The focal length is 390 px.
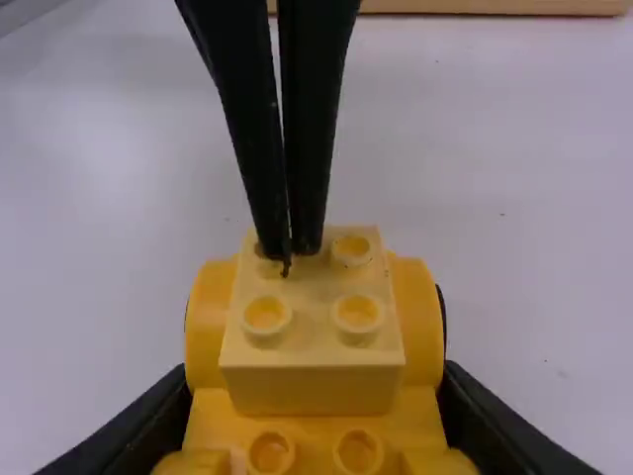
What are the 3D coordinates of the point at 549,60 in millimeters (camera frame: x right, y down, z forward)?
(155, -121, 256)

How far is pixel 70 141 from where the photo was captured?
0.194 m

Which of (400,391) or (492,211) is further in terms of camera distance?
(492,211)

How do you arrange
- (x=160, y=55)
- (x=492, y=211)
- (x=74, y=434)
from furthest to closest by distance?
(x=160, y=55) → (x=492, y=211) → (x=74, y=434)

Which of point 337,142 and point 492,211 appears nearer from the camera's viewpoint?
point 492,211

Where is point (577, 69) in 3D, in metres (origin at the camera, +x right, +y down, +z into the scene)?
(0.167, -0.111, 0.247)

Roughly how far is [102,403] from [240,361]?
0.065m

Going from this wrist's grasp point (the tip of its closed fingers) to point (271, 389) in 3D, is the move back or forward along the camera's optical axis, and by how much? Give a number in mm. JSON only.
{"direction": "back", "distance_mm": 27}

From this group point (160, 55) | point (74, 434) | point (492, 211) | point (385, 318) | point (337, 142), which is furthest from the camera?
point (160, 55)

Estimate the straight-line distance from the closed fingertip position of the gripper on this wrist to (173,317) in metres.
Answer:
0.055

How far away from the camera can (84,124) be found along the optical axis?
205 millimetres

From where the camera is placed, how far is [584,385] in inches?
4.16

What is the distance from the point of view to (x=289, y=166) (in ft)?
0.221

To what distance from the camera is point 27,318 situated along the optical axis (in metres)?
0.122

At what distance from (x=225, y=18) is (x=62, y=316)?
0.372ft

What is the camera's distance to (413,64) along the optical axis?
253mm

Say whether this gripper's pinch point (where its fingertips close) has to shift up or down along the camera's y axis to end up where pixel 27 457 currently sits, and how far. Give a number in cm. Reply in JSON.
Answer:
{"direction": "down", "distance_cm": 1.8}

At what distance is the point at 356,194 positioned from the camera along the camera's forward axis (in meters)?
0.163

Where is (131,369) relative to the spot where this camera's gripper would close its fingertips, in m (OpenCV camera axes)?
(-0.054, 0.002, 0.015)

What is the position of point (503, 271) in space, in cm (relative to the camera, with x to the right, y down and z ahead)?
(6.4, 1.0, 13.4)

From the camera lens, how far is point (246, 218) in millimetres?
154

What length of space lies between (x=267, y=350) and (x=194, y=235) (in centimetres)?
9.3

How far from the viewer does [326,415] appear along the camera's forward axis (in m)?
0.073

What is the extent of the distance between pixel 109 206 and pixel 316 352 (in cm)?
13.2

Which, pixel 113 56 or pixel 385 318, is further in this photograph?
pixel 113 56

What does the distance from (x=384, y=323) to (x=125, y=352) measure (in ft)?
0.275

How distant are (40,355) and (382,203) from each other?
0.418 ft
